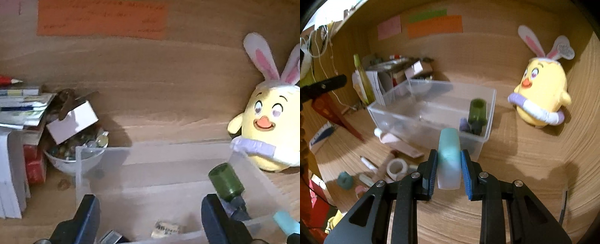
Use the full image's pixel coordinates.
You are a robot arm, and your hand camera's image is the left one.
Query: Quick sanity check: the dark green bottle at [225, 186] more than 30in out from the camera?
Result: no
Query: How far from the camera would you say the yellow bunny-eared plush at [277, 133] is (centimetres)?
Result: Roughly 39.3cm from the viewpoint.
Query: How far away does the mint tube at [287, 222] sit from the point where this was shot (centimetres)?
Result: 20.8cm.
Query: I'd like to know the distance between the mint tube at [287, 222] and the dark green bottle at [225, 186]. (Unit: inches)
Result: I'd say 5.5in.
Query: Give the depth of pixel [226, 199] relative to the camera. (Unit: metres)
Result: Roughly 0.336m from the viewpoint.
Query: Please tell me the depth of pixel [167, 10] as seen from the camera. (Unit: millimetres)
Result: I'd estimate 375mm.
